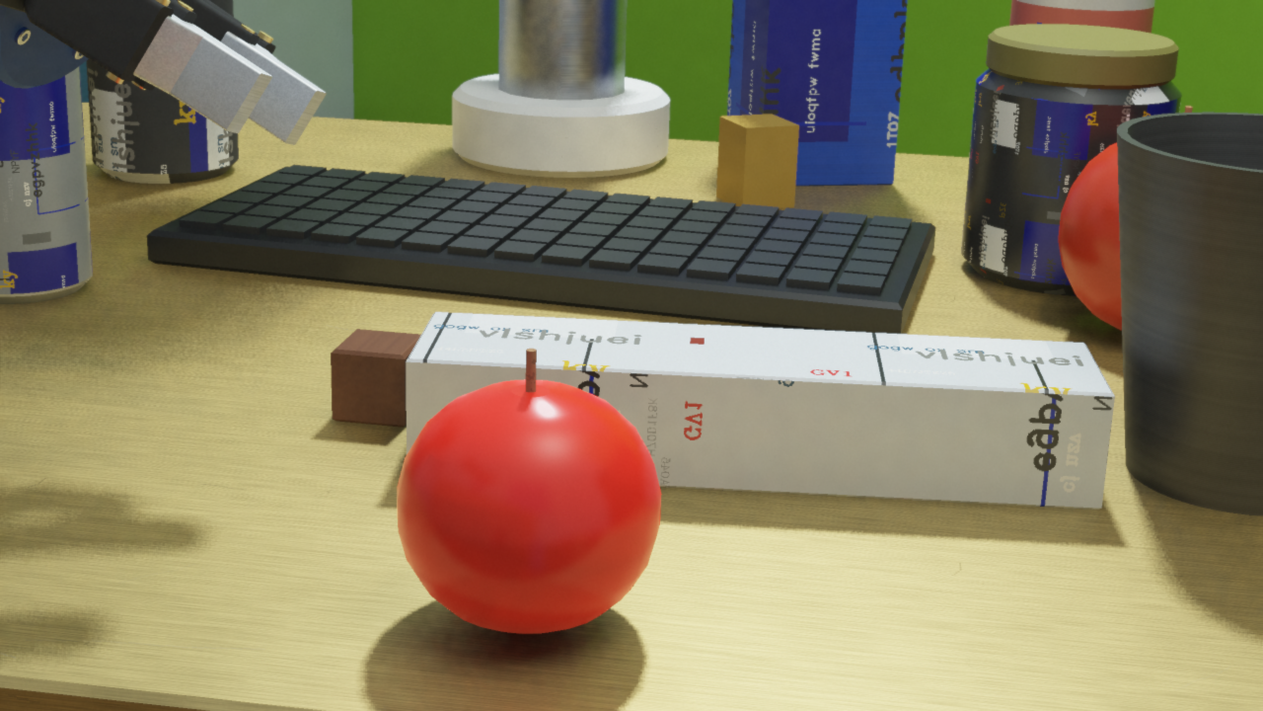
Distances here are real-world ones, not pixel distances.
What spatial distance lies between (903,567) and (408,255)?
292 mm

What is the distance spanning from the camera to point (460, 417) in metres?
0.425

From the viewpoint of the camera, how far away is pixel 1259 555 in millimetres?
498

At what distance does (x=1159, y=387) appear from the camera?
526 millimetres

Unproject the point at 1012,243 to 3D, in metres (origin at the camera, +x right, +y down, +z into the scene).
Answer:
(0.152, -0.045, 0.733)

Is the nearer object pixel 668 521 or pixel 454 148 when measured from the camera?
pixel 668 521

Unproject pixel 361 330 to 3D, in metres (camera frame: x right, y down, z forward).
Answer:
(-0.086, -0.008, 0.586)

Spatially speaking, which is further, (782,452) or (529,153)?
(529,153)

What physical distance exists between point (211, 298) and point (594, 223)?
0.523 feet

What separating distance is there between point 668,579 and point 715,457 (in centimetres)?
6.3

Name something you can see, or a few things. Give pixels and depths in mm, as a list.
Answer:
- jar (1050, 136): 713 mm
- keyboard (562, 248): 715 mm

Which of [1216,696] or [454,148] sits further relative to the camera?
[454,148]

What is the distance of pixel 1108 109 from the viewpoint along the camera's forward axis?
70.6cm

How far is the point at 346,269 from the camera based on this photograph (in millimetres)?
717

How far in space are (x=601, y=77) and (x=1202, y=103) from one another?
2534mm

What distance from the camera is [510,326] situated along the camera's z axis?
55.6 cm

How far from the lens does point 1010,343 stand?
0.555 meters

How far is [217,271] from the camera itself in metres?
0.732
